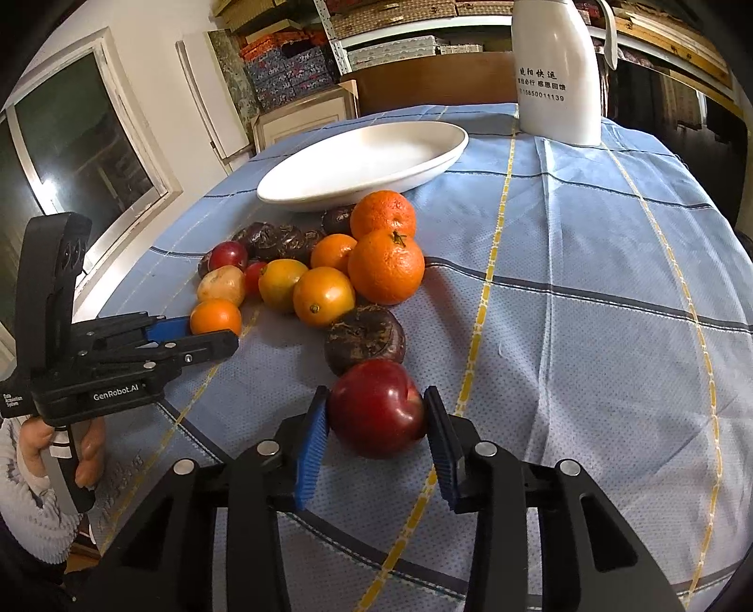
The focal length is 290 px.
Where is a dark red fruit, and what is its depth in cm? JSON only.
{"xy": [377, 407], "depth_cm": 9.7}
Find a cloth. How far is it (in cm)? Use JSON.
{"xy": [588, 283], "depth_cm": 14.8}
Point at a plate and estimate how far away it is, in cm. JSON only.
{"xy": [367, 163], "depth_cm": 34.0}
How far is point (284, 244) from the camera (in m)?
0.224
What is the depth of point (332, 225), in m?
0.225
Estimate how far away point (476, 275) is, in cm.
17.4
